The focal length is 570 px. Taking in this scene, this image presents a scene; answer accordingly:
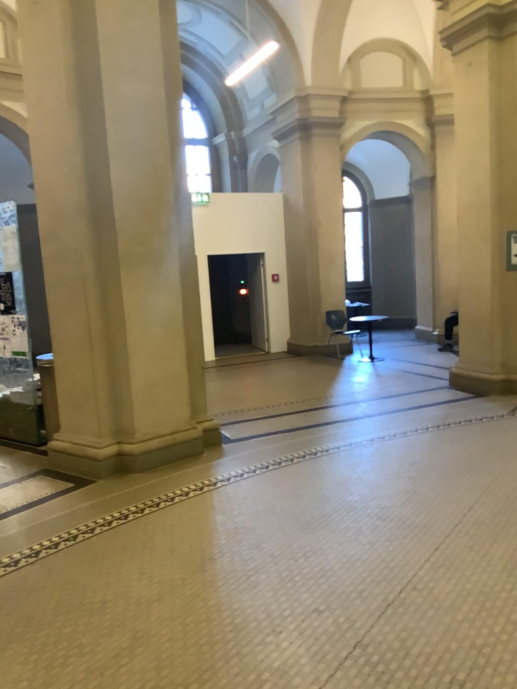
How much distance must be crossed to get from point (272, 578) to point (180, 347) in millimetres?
2498

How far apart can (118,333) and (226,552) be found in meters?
2.17

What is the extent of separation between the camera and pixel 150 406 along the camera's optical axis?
189 inches

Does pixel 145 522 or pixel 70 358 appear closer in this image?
pixel 145 522

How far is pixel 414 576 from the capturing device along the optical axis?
281cm

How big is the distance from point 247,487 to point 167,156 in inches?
108

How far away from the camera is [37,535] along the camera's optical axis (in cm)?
351

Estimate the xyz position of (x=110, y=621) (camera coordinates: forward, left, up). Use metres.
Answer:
(2.59, 0.67, -1.30)

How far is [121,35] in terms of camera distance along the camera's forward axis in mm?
4492

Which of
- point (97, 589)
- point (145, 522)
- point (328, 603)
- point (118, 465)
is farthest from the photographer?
point (118, 465)

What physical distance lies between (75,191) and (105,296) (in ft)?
2.86

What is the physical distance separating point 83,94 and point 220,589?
148 inches

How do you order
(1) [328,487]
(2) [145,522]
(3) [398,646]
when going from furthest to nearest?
(1) [328,487] → (2) [145,522] → (3) [398,646]

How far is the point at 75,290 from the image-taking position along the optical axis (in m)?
4.69

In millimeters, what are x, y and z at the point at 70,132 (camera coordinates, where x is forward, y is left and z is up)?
(4512, 1490, 1631)

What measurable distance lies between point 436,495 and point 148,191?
3.20m

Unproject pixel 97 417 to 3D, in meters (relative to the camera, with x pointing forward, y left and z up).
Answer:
(4.68, 1.32, -0.66)

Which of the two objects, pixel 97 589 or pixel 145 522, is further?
pixel 145 522

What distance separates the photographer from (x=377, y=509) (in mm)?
3619

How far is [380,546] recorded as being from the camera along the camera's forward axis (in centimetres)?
313

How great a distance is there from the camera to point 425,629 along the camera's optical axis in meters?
2.41

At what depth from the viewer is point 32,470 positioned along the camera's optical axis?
4785 millimetres

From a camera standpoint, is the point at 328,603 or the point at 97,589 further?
the point at 97,589
